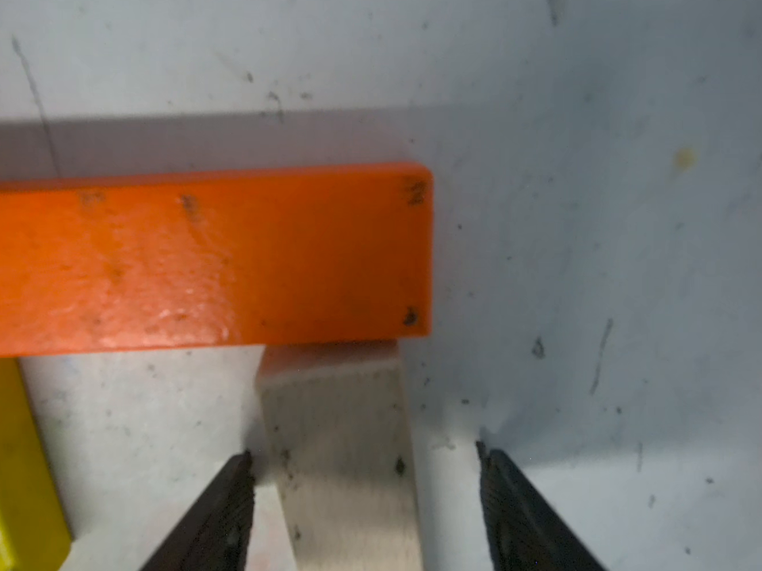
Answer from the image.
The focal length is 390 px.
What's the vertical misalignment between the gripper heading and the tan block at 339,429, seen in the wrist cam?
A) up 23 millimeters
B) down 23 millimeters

A

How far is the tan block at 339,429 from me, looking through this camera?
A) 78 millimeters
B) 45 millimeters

A

